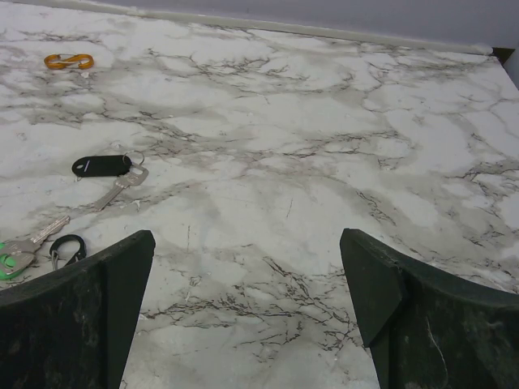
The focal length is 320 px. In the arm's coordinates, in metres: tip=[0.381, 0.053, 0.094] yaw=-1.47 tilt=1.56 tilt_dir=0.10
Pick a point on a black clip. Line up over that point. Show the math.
Black clip: at (57, 243)
Spot straight below the gripper: (242, 300)
Offset right in the picture ≈ -0.132 m
Offset up in the picture ≈ 0.037 m
Picture right, in the arm's axes = (cos(yaw), sin(yaw)) = (cos(-1.47), sin(-1.47)) = (0.101, -0.995)
Picture up, in the arm's axes = (-sin(yaw), cos(yaw)) = (0.995, 0.101)
Move = offset right × picture right + offset up × picture up = -0.132 × (0.101, -0.995) + 0.037 × (0.995, 0.101) = (0.023, 0.135) m
Target = tip + move = (0.381, 0.053) + (0.023, 0.135) = (0.404, 0.188) m
Distance to move = √(0.023² + 0.135²) = 0.137 m
Lined up before moving (within 0.02 m)? 0.137 ≥ 0.02, so no
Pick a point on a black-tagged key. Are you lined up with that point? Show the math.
Black-tagged key: at (98, 165)
Spot straight below the gripper: (242, 300)
Offset right in the picture ≈ -0.125 m
Offset up in the picture ≈ 0.113 m
Picture right, in the arm's axes = (cos(yaw), sin(yaw)) = (cos(-1.47), sin(-1.47)) = (0.101, -0.995)
Picture up, in the arm's axes = (-sin(yaw), cos(yaw)) = (0.995, 0.101)
Move = offset right × picture right + offset up × picture up = -0.125 × (0.101, -0.995) + 0.113 × (0.995, 0.101) = (0.100, 0.136) m
Target = tip + move = (0.381, 0.053) + (0.100, 0.136) = (0.481, 0.189) m
Distance to move = √(0.100² + 0.136²) = 0.169 m
Lined up (within 0.02 m)? 0.169 ≥ 0.02, so no
